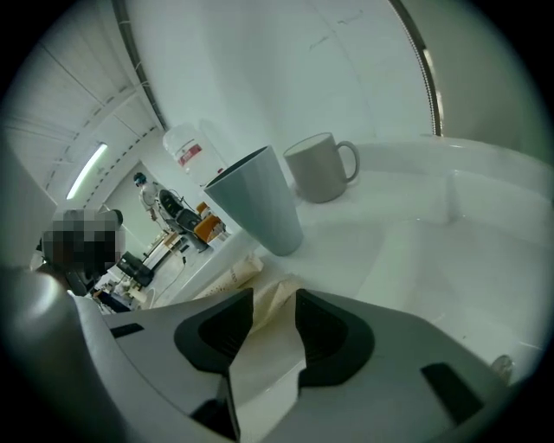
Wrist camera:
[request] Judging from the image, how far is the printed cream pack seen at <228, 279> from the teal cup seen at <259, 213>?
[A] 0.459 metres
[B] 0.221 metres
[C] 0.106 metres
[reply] C
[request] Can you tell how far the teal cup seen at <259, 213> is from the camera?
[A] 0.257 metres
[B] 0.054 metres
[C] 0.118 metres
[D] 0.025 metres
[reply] C
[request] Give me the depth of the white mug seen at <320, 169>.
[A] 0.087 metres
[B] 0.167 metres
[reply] B
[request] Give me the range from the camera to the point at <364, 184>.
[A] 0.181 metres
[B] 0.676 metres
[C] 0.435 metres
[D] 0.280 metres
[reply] A
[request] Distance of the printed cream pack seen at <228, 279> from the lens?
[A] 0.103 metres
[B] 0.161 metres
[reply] B
